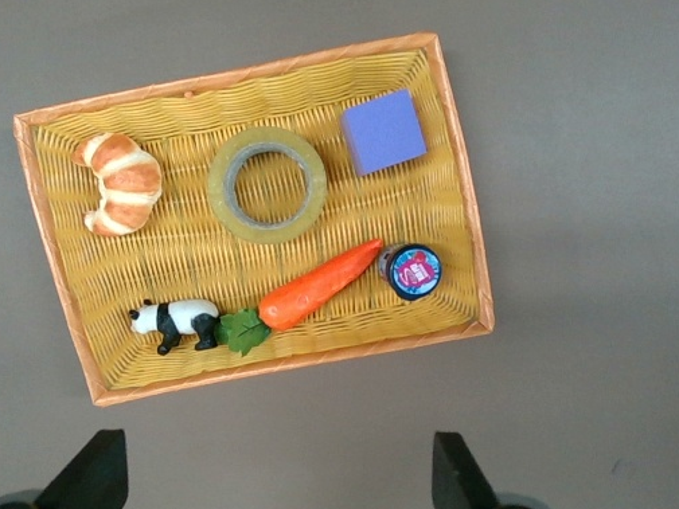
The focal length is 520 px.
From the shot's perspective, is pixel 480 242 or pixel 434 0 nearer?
pixel 480 242

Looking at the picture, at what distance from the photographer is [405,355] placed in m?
0.561

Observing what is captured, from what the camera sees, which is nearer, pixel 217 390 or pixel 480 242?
pixel 480 242

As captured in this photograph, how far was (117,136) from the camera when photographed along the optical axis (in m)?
0.491

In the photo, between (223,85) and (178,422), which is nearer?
(223,85)

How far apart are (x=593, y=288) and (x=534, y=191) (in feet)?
0.402

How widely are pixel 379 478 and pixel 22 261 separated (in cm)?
45.1

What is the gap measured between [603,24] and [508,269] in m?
0.264

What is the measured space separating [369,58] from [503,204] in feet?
0.675

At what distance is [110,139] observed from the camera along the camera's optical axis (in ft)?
1.593

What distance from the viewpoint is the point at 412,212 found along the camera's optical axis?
21.35 inches

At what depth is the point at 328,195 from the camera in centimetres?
54.0

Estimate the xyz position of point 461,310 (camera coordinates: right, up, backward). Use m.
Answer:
(0.119, -0.056, -0.517)

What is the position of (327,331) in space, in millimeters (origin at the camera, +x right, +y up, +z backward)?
(-13, -79, -533)

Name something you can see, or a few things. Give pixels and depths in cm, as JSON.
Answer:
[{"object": "tape", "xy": [268, 186], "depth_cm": 53.9}]

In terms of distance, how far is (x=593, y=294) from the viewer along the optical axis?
22.32 inches

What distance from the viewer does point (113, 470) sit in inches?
5.42

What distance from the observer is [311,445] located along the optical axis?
56.3 cm
